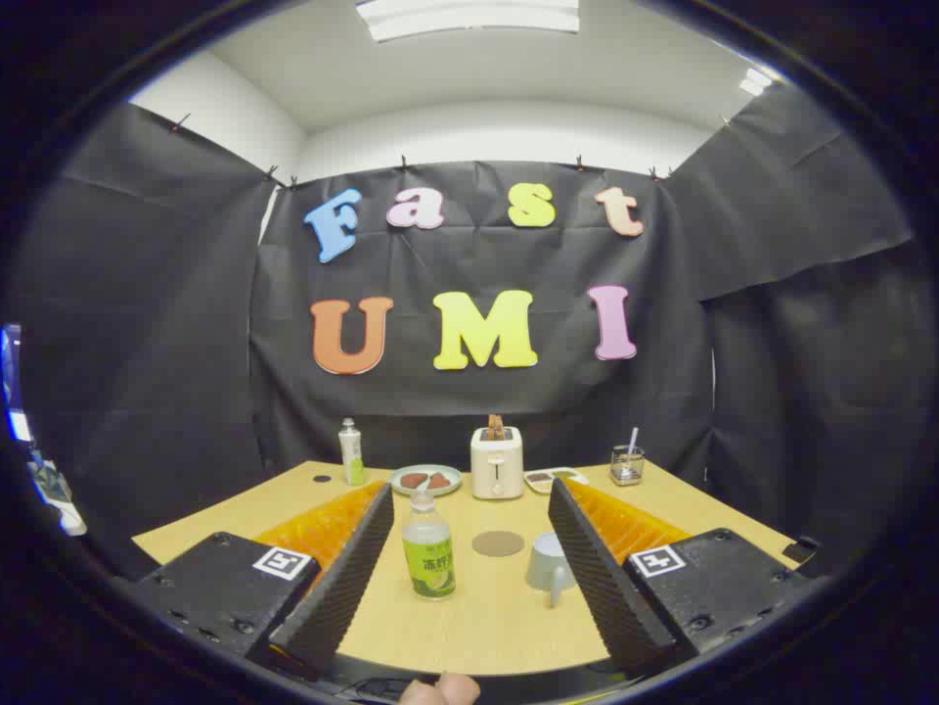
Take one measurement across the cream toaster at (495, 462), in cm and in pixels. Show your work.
Real size ≈ 12.1 cm
Opposite edges: (470, 464), (522, 461)
Size in pixels = √((522 - 470)² + (464 - 461)²) = 52 px
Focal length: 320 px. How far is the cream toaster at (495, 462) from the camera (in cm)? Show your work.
Distance from the camera = focal length × real size / size in pixels = 320 × 12.1 / 52 = 74.5 cm
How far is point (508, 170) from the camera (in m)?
1.132
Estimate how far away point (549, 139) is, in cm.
116.8
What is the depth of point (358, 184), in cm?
112.8
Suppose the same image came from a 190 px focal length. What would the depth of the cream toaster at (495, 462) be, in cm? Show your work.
Distance from the camera = focal length × real size / size in pixels = 190 × 12.1 / 52 = 44.2 cm
